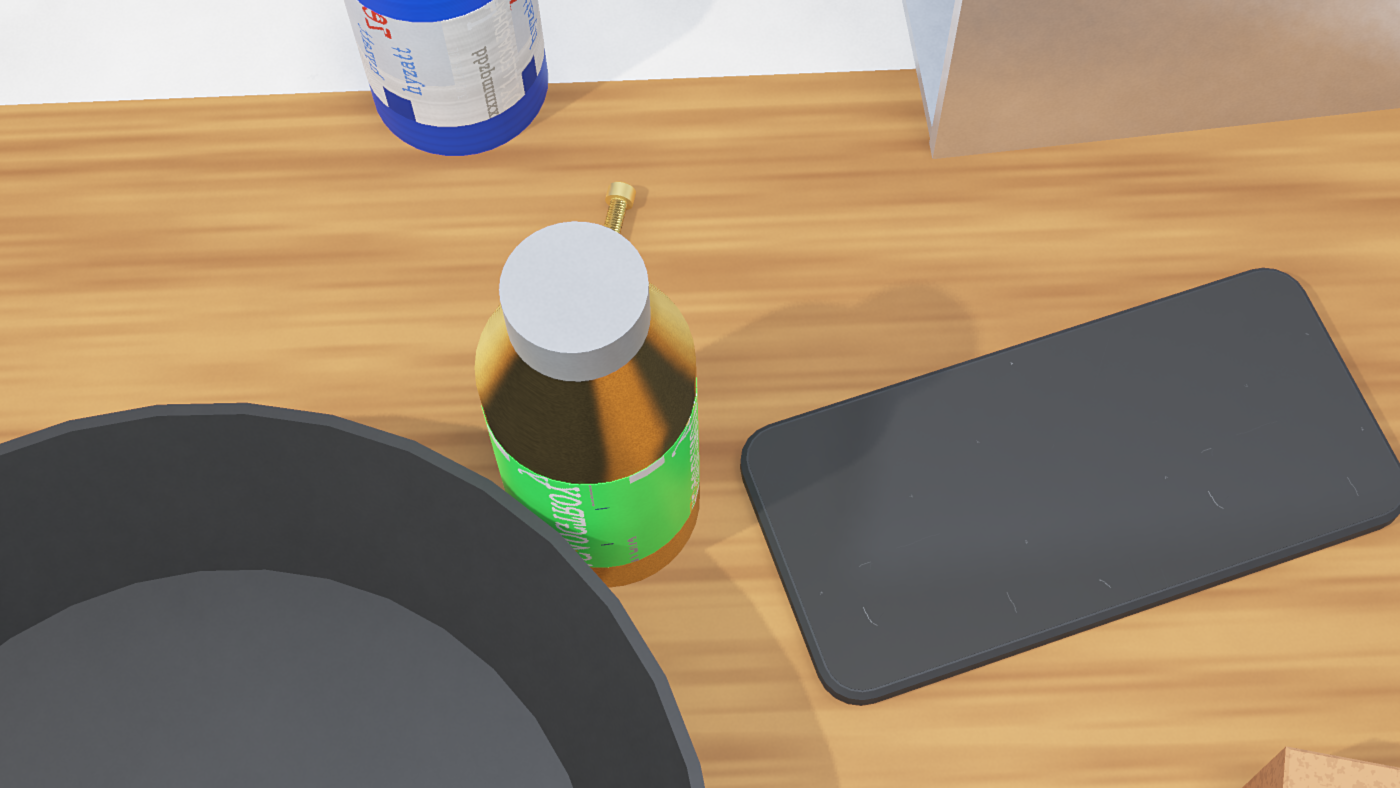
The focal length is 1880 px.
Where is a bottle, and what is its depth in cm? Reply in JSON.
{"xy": [593, 399], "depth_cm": 38.8}
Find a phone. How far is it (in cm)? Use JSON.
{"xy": [1066, 483], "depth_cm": 47.2}
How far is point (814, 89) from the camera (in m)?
0.533
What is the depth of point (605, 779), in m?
0.433
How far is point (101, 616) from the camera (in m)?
0.465
